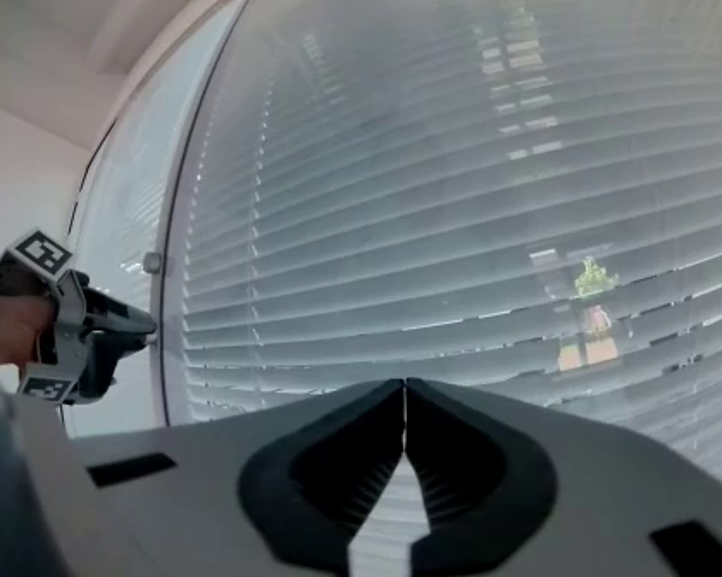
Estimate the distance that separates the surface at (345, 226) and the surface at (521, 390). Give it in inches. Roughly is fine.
approx. 8in
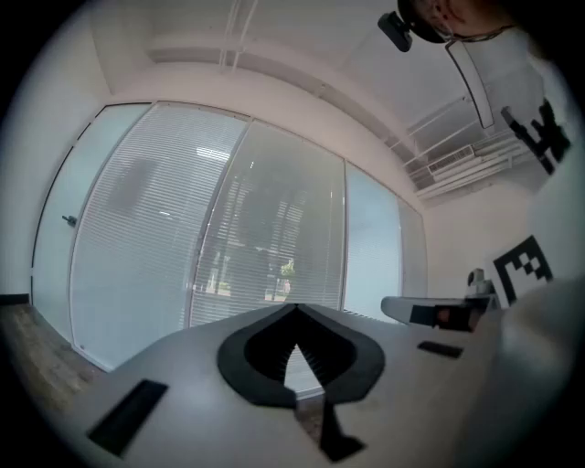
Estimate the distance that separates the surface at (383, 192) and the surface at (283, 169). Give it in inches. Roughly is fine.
approx. 64in
